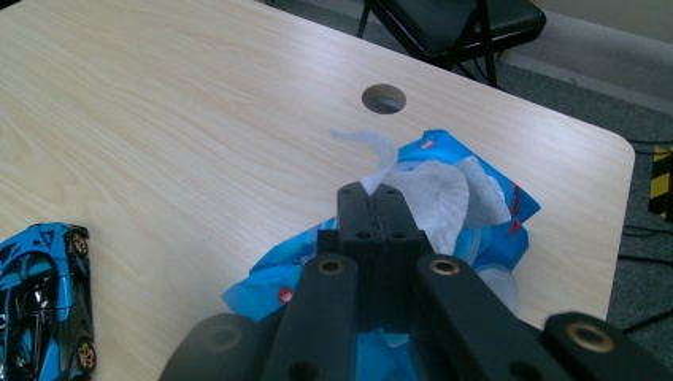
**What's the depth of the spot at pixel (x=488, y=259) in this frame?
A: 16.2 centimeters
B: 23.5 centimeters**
B

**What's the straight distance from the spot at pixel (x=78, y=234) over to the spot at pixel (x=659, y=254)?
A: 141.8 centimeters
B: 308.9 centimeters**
A

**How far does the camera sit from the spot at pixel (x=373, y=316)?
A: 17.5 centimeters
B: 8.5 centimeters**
B

